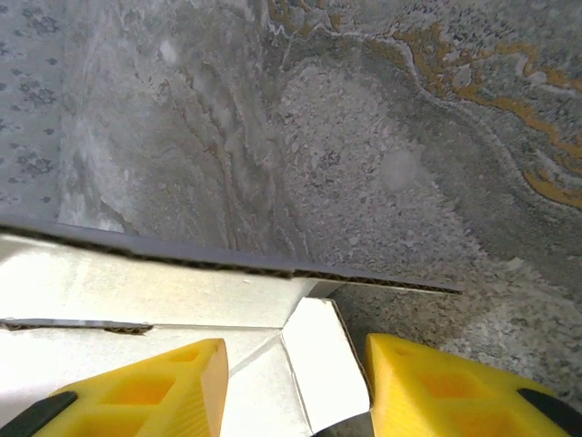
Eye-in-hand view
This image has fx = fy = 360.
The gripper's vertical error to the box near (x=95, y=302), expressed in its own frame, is 16 mm up.
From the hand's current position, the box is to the left.
